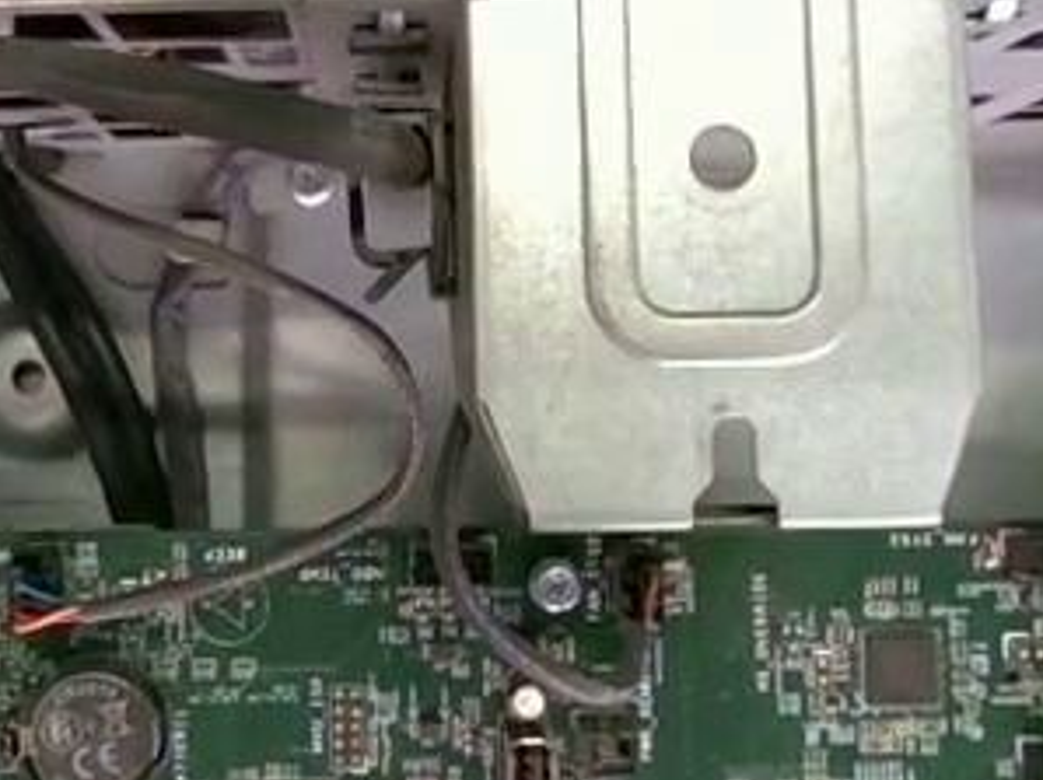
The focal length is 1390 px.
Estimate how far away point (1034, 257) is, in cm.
22.4
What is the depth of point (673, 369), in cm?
13.2
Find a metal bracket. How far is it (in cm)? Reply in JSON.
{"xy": [747, 250], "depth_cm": 13.2}
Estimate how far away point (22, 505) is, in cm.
23.0
